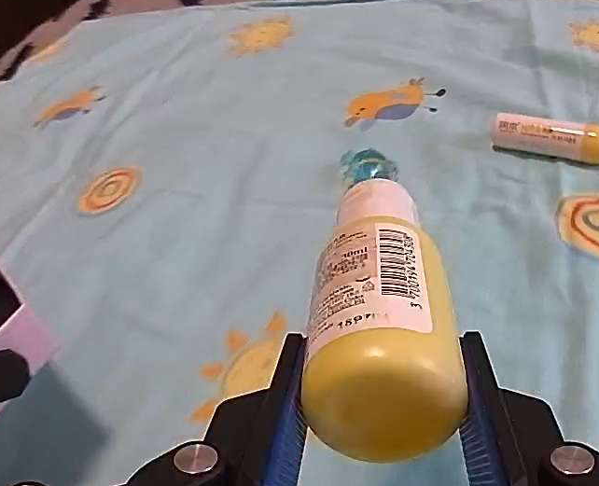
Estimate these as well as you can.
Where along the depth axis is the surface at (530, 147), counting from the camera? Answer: About 29 cm.
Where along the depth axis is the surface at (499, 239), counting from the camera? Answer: About 25 cm.
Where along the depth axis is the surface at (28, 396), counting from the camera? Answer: About 25 cm.
